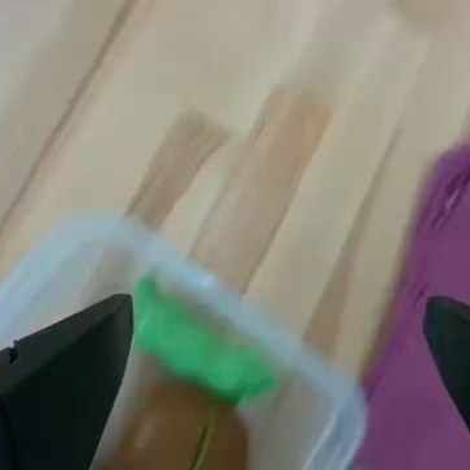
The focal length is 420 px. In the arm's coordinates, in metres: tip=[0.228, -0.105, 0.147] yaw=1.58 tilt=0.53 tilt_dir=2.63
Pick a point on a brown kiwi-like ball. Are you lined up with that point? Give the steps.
Brown kiwi-like ball: pixel (174, 424)
Spot straight below the gripper: (190, 296)
Offset right in the image: about -0.013 m
Offset up in the image: about -0.062 m
Image right, in the arm's axes = (cos(yaw), sin(yaw)) = (cos(1.58), sin(1.58)) = (-0.009, 1.000)
Image up, in the arm's axes = (-sin(yaw), cos(yaw)) = (-1.000, -0.009)
Move = offset right * image right + offset up * image up = -0.013 * (-0.009, 1.000) + (-0.062) * (-1.000, -0.009) = (0.062, -0.012) m
Target = tip + move = (0.228, -0.105) + (0.062, -0.012) = (0.290, -0.117) m
Length of the move = sqrt(0.062^2 + (-0.012)^2) = 0.063 m
Lined up (within 0.02 m)? 0.063 >= 0.02, so no
